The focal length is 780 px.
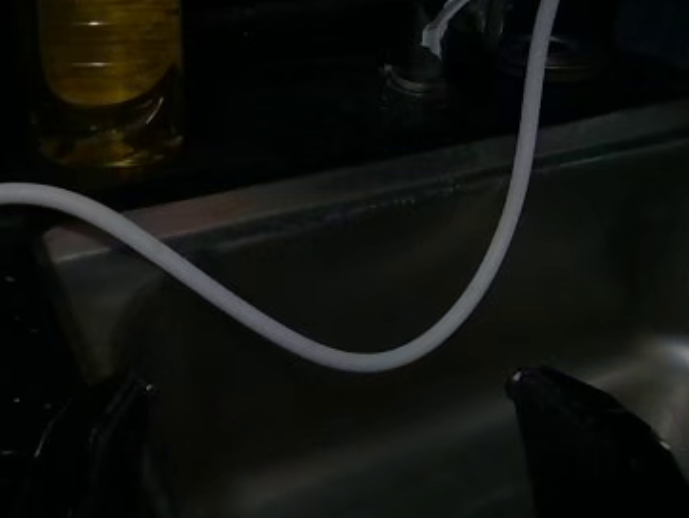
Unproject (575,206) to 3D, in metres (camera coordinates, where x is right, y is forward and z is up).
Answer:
(0.146, 0.512, 0.033)

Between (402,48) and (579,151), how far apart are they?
127 mm

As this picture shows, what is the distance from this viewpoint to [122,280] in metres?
0.36

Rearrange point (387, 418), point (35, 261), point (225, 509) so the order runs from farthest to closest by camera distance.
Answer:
point (387, 418)
point (225, 509)
point (35, 261)

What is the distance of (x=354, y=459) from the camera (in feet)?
1.62

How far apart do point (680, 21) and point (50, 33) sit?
0.42m

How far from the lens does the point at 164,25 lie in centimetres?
38.5

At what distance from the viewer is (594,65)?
54.2 centimetres

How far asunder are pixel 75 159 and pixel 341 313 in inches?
6.79

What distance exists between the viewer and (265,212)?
1.341ft

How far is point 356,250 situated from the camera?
441mm

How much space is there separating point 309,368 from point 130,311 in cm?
13.0

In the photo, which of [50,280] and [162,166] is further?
[162,166]

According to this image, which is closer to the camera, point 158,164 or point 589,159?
point 158,164

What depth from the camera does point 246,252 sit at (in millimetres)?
404

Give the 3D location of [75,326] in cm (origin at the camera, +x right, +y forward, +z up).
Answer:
(-11.5, 32.0, -2.9)

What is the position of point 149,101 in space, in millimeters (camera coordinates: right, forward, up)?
(-102, 397, 82)

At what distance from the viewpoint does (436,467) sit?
1.678 feet

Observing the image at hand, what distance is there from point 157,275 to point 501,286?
23.8 centimetres

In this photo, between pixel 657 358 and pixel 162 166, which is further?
pixel 657 358

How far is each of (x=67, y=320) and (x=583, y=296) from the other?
0.37 meters

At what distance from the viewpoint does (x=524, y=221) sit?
19.50 inches

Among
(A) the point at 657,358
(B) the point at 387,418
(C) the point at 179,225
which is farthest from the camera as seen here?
(A) the point at 657,358
